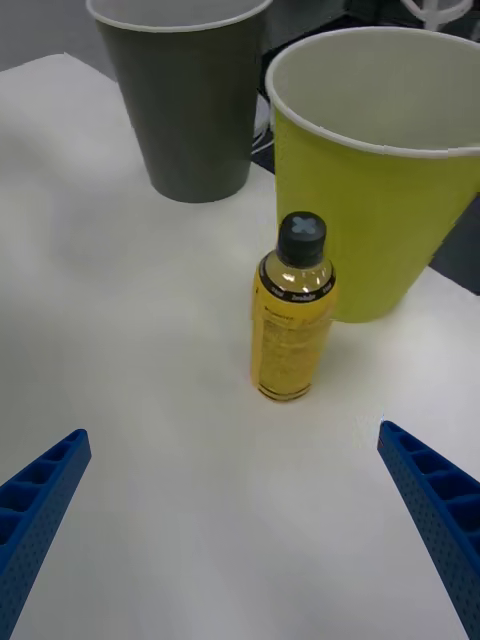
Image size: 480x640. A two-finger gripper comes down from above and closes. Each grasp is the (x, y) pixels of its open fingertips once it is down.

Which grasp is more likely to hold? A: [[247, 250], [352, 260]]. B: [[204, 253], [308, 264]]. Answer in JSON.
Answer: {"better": "A", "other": "finger_hits_object"}

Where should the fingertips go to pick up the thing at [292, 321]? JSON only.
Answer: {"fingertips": [[261, 252], [337, 261]]}

